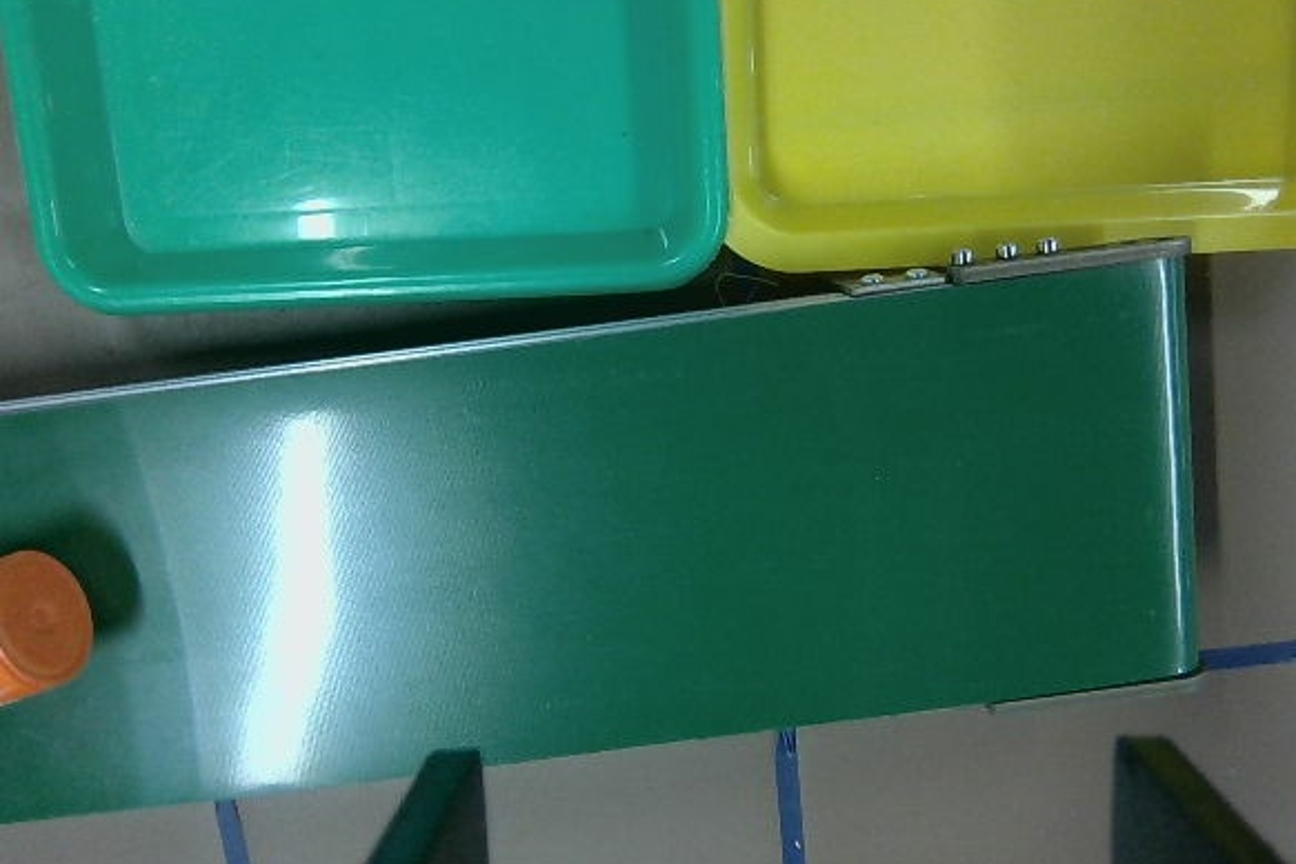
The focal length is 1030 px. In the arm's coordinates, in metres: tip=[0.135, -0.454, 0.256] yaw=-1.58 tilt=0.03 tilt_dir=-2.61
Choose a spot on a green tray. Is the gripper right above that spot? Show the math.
Green tray: pixel (318, 78)
Where the gripper would land: (742, 485)
Gap right in the image ≈ -0.152 m
Gap up in the image ≈ 0.147 m
Image right, in the arm's axes = (cos(yaw), sin(yaw)) = (cos(-1.58), sin(-1.58)) = (-0.009, -1.000)
Image up, in the arm's axes = (-sin(yaw), cos(yaw)) = (1.000, -0.009)
Move = gap right × image right + gap up × image up = -0.152 × (-0.009, -1.000) + 0.147 × (1.000, -0.009) = (0.148, 0.151) m
Target = tip + move = (0.135, -0.454) + (0.148, 0.151) = (0.283, -0.303) m
Length of the move = √(0.148² + 0.151²) = 0.211 m
Lined up (within 0.02 m)? 0.211 ≥ 0.02, so no
